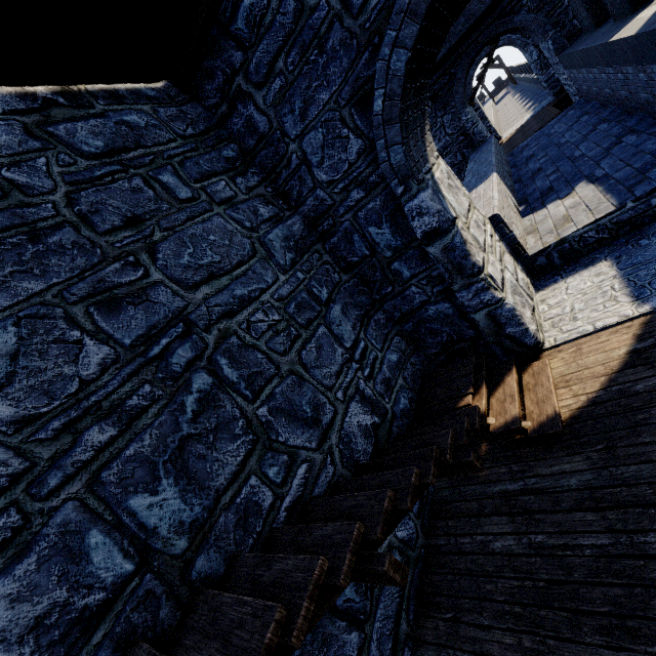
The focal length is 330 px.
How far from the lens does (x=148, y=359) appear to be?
2.60 metres

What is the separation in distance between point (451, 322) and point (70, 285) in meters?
4.53

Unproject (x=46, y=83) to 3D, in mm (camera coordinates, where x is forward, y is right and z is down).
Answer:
(3047, -2614, -2271)

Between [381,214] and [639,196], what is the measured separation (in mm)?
3951

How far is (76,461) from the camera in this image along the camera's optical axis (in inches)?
81.0

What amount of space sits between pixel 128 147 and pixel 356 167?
2.54 m

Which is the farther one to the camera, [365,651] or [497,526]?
[497,526]

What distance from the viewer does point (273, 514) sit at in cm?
272

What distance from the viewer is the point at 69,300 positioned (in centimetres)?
242

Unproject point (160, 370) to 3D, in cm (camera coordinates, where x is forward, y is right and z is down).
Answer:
(263, -134, 34)

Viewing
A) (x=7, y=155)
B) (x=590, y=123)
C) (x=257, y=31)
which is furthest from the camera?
(x=590, y=123)

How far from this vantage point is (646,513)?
2.56 meters

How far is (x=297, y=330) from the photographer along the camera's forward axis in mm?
3822

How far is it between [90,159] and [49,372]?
207 centimetres

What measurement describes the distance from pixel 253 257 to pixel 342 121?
6.40 ft

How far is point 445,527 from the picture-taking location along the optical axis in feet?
12.1

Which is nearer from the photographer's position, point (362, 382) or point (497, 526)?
point (497, 526)

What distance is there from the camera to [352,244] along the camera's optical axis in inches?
188

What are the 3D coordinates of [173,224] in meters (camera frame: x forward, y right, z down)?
(3.32, -1.56, -1.04)

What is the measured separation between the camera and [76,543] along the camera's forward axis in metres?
1.91

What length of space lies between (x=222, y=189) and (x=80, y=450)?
3163 mm

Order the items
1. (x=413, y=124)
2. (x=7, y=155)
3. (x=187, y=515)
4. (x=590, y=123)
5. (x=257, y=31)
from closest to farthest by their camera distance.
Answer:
1. (x=187, y=515)
2. (x=7, y=155)
3. (x=257, y=31)
4. (x=413, y=124)
5. (x=590, y=123)

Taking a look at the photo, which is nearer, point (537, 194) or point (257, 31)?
point (257, 31)
